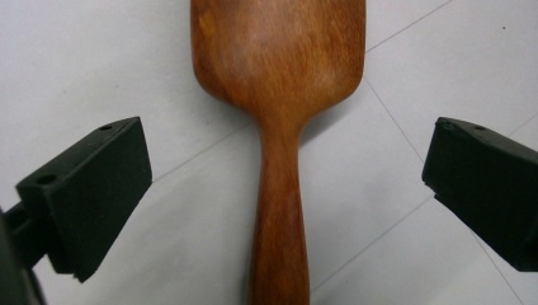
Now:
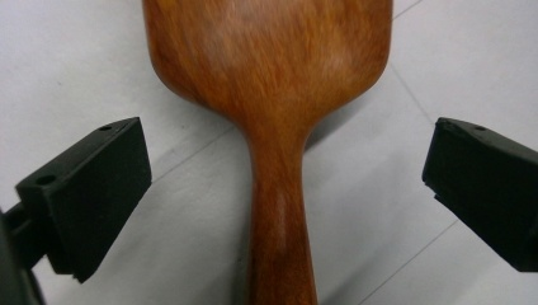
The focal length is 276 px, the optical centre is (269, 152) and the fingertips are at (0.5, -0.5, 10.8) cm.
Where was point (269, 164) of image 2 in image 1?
[275, 146]
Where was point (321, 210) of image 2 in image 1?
[314, 209]
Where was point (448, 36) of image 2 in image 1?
[412, 63]
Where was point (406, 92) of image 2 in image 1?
[380, 104]
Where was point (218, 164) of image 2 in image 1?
[234, 153]
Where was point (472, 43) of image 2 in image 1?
[431, 70]
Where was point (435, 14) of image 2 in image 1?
[402, 47]
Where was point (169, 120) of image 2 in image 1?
[197, 117]
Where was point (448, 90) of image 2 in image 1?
[413, 105]
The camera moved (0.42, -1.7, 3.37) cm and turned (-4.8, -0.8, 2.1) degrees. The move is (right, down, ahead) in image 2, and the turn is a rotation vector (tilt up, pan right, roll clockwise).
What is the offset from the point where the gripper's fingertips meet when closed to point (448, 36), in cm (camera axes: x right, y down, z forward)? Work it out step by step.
In image 1: (412, 63)
Lens distortion: small
Without the rotation = (412, 63) rotated by (4.8, 0.8, -2.1) degrees = (418, 30)
Disparity in x = 418 - 448 = -30 px
Pixels from centre = 418 - 269 = 149 px
Depth = (focal length * move right - pixels from centre * move ahead) / disparity = (276 * 0.42 - 149 * 3.37) / (-30) = (115.92 - 502.13) / (-30) = -386.21 / (-30) = 12.9 cm
Right of the camera ~ 8.5 cm
Down from the camera ~ -5.5 cm
Offset = (right, down, depth) - fingertips = (8.5, -5.5, 12.9) - (0.5, -0.5, 10.8) = (8.0, -5.0, 2.1) cm
Would closing now pinch that exact spot? no
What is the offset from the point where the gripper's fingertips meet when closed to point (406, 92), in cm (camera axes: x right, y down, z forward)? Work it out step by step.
In image 1: (380, 104)
Lens distortion: small
Without the rotation = (380, 104) rotated by (4.8, 0.8, -2.1) degrees = (384, 75)
Disparity in x = 384 - 406 = -22 px
Pixels from centre = 384 - 269 = 115 px
Depth = (focal length * move right - pixels from centre * move ahead) / disparity = (276 * 0.42 - 115 * 3.37) / (-22) = (115.92 - 387.55) / (-22) = -271.63 / (-22) = 12.3 cm
Right of the camera = (x - centre x) * depth / focal length = (406 - 269) * 12.3 / 276 = 6.1 cm
Down from the camera = (y - centre y) * depth / focal length = (92 - 152) * 12.3 / 276 = -2.7 cm
Offset = (right, down, depth) - fingertips = (6.1, -2.7, 12.3) - (0.5, -0.5, 10.8) = (5.6, -2.2, 1.5) cm
Would closing now pinch that exact spot? no
